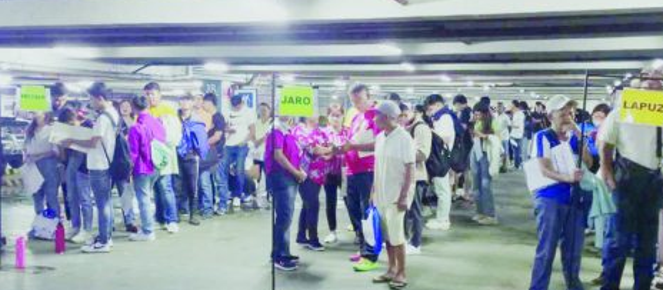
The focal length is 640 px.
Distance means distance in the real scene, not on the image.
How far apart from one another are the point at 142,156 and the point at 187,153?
1.47 meters

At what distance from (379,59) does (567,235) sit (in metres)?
9.42

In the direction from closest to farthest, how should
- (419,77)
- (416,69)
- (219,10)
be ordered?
(219,10) < (416,69) < (419,77)

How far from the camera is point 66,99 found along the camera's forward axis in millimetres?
8416

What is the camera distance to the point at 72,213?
806 cm

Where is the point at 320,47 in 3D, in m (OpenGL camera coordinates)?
(-0.22, 1.98, -13.11)

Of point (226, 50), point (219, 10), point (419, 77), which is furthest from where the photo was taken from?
point (419, 77)

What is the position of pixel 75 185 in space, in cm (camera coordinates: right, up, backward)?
(-311, -49, -772)

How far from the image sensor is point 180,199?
965 cm

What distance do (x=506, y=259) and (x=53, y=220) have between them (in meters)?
5.44

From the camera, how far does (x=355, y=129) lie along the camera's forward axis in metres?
6.94

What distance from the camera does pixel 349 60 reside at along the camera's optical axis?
14352 mm

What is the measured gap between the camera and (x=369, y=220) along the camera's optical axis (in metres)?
6.06

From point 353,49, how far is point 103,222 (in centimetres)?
719

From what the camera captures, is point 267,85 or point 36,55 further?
point 267,85

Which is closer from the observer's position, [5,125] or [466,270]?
[466,270]

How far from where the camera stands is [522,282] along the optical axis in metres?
6.24

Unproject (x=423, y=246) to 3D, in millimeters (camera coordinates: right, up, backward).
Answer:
(1113, -1228, -7812)

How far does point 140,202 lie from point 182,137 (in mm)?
1427

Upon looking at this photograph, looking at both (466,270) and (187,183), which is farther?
(187,183)

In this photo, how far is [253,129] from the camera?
32.4 feet

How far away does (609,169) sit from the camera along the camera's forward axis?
214 inches

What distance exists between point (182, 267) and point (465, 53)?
8.07 m
